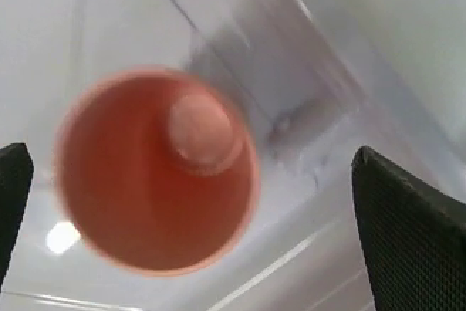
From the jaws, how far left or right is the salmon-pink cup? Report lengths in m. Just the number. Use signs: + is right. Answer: -0.024
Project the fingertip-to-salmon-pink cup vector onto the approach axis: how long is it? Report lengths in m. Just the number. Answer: 0.081
